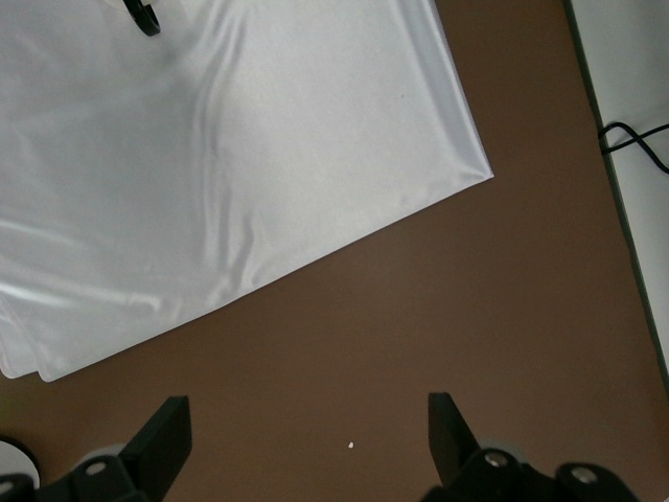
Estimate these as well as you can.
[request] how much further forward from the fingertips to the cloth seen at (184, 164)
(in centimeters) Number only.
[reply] 36.9
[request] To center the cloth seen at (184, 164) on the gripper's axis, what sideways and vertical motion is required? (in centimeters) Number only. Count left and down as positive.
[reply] (+18.0, -13.0)
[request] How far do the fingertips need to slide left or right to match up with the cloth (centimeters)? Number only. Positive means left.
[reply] +18.0
